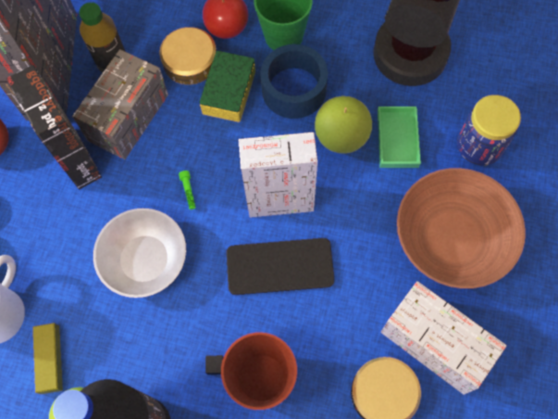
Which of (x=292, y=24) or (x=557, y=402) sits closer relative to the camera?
(x=557, y=402)

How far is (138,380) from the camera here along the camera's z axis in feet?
2.950

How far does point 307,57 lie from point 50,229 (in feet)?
1.471

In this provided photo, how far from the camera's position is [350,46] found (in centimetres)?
107.2

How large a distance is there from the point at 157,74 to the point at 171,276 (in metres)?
0.289

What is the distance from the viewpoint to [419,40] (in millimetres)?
945

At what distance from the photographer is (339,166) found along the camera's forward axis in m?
1.001

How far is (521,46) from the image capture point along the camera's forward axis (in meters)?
1.066

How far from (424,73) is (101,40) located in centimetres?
47.0

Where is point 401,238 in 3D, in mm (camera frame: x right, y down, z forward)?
(161, 39, 909)

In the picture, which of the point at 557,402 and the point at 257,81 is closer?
the point at 557,402

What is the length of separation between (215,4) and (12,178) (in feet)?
1.292

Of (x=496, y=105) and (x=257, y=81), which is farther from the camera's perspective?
(x=257, y=81)

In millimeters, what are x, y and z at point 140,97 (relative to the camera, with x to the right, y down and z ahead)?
(-194, -156, 963)

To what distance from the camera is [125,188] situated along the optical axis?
0.995m

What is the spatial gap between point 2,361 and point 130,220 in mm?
250

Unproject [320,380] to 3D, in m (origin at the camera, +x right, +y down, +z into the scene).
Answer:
(0.054, 0.222, 0.895)

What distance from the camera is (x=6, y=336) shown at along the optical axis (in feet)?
2.975

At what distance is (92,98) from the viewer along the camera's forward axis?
3.147ft

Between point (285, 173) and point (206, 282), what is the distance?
20.5 centimetres

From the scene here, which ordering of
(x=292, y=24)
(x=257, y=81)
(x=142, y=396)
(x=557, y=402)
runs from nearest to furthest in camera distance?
(x=142, y=396) < (x=557, y=402) < (x=292, y=24) < (x=257, y=81)

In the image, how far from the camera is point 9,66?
89.7 cm

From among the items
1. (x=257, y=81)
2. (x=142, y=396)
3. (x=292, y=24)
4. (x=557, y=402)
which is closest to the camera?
(x=142, y=396)
